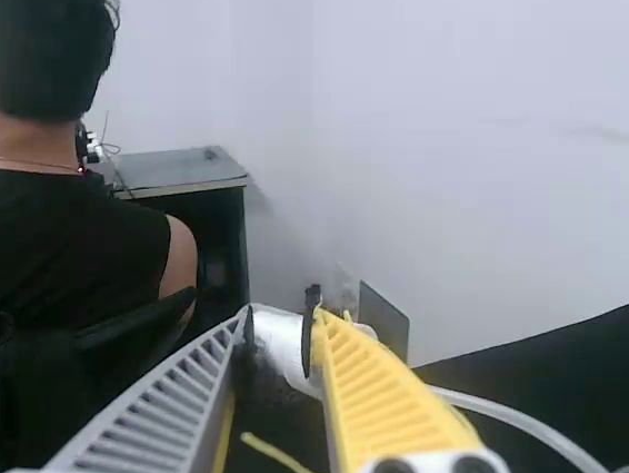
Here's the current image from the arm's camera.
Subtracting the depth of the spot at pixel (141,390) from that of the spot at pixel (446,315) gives 105.9cm.
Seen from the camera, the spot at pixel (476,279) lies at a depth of 105.7cm.
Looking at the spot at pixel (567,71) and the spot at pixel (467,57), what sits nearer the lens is the spot at pixel (567,71).
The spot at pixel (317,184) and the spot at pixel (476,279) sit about 69.0cm from each other.
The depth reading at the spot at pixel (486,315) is 105.0cm.
